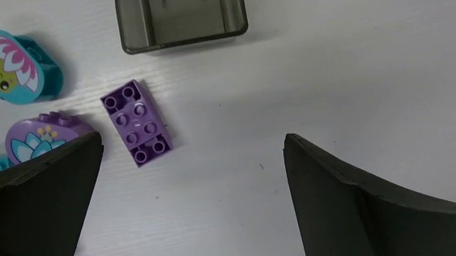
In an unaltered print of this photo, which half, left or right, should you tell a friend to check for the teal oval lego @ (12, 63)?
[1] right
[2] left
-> [2] left
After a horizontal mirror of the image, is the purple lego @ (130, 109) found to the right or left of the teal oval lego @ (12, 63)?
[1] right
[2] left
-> [2] left
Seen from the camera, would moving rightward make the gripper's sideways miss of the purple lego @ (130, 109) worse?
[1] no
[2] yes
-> [2] yes
